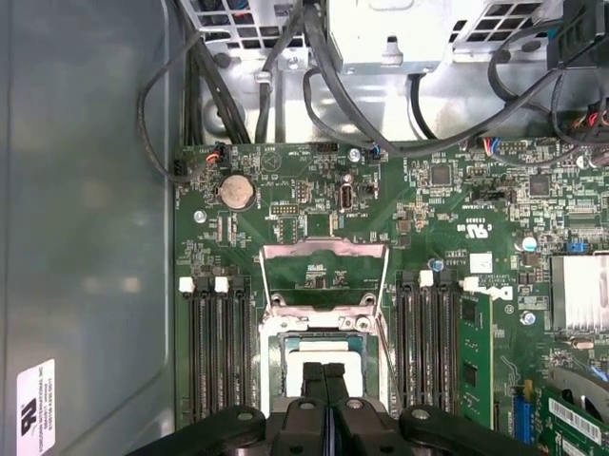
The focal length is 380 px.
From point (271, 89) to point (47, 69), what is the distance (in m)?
0.145

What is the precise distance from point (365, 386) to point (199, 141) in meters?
0.185

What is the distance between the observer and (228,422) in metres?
0.100

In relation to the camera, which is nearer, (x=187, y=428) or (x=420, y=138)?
(x=187, y=428)

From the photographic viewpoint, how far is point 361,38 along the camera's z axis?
0.485ft

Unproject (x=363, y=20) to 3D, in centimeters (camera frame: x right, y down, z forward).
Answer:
(2.4, -8.4, 14.8)

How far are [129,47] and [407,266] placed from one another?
0.622 feet

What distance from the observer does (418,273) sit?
217mm

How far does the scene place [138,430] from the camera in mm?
187

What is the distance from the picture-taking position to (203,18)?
20.5cm

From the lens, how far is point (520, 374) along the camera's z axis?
220mm

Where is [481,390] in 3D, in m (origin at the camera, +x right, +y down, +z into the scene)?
(0.093, 0.083, 0.194)

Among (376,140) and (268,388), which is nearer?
(376,140)

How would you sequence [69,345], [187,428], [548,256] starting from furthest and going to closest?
1. [548,256]
2. [69,345]
3. [187,428]

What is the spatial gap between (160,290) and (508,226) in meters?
0.208

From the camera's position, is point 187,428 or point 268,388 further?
point 268,388

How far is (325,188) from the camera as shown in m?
0.229

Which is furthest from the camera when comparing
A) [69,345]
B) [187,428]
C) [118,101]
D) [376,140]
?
[376,140]

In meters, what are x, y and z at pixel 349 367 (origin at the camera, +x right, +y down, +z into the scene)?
(0.027, 0.077, 0.215)

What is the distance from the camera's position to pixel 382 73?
0.522 feet

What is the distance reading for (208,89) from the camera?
0.249 meters

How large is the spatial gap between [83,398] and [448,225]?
0.202m

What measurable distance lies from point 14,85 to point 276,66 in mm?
166
